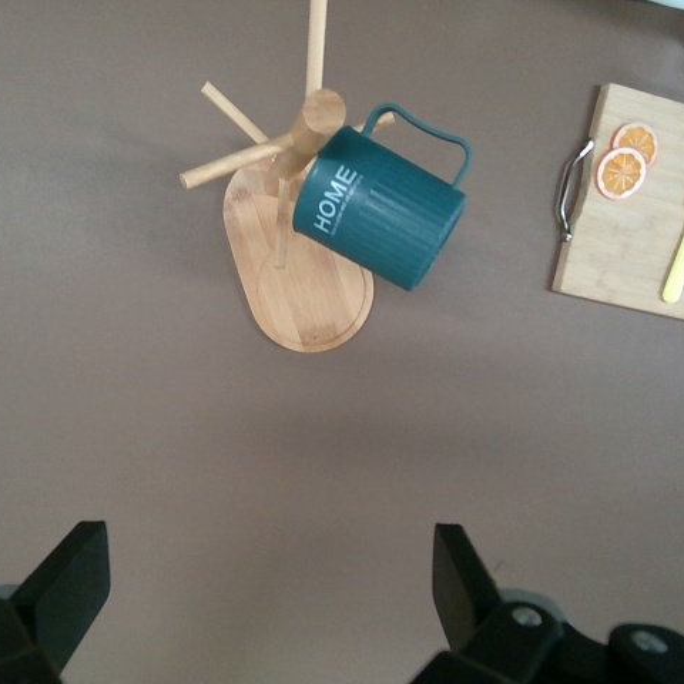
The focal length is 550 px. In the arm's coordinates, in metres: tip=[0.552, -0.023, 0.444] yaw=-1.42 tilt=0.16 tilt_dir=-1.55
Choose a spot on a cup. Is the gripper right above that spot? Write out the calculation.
Cup: at (378, 207)
Where the gripper would land: (231, 362)
Offset right in the image: about 0.092 m
Offset up in the image: about 0.131 m
Image right, in the arm's axes = (cos(yaw), sin(yaw)) = (cos(-1.42), sin(-1.42)) = (0.150, -0.989)
Image up, in the arm's axes = (-sin(yaw), cos(yaw)) = (0.989, 0.150)
Move = offset right * image right + offset up * image up = 0.092 * (0.150, -0.989) + 0.131 * (0.989, 0.150) = (0.143, -0.071) m
New position = tip + move = (0.552, -0.023) + (0.143, -0.071) = (0.695, -0.094) m
Distance to move = sqrt(0.143^2 + (-0.071)^2) = 0.160 m
Lined up (within 0.02 m)? 0.160 >= 0.02, so no
